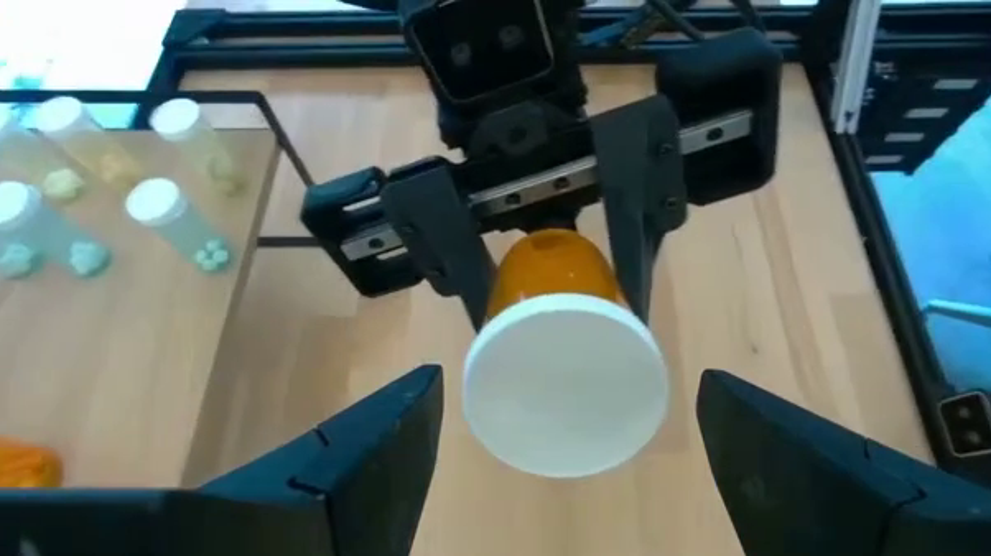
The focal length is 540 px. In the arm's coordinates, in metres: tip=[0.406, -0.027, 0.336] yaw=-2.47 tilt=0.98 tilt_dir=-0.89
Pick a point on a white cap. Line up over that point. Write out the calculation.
White cap: pixel (565, 387)
Where the gripper would land: (571, 410)
Gap right in the picture ≈ -0.002 m
Gap up in the picture ≈ 0.004 m
Picture right, in the arm's axes = (cos(yaw), sin(yaw)) = (cos(-2.47), sin(-2.47)) = (-0.783, -0.622)
Picture up, in the arm's axes = (-sin(yaw), cos(yaw)) = (0.622, -0.783)
Move = gap right × picture right + gap up × picture up = -0.002 × (-0.783, -0.622) + 0.004 × (0.622, -0.783) = (0.004, -0.002) m
Target = tip + move = (0.406, -0.027) + (0.004, -0.002) = (0.410, -0.029) m
Length of the move = √(0.004² + (-0.002)²) = 0.004 m
Lined up before the move (within 0.02 m)? 0.004 < 0.02, so yes
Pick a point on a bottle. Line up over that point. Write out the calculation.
Bottle: pixel (160, 208)
Where the gripper would land: (571, 410)
Gap right in the picture ≈ -0.201 m
Gap up in the picture ≈ 0.151 m
Picture right, in the arm's axes = (cos(yaw), sin(yaw)) = (cos(-2.47), sin(-2.47)) = (-0.783, -0.622)
Picture up, in the arm's axes = (-sin(yaw), cos(yaw)) = (0.622, -0.783)
Move = gap right × picture right + gap up × picture up = -0.201 × (-0.783, -0.622) + 0.151 × (0.622, -0.783) = (0.251, 0.007) m
Target = tip + move = (0.406, -0.027) + (0.251, 0.007) = (0.657, -0.020) m
Length of the move = √(0.251² + 0.007²) = 0.251 m
Lined up before the move (within 0.02 m)? 0.251 ≥ 0.02, so no
